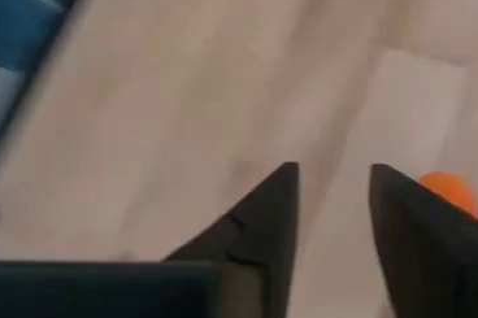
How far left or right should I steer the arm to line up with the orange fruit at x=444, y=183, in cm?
Estimate: 5.0 cm to the right.
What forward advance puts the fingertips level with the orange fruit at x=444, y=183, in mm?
59 mm.
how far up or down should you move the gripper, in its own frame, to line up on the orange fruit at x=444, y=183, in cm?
Move the gripper 3.7 cm down.
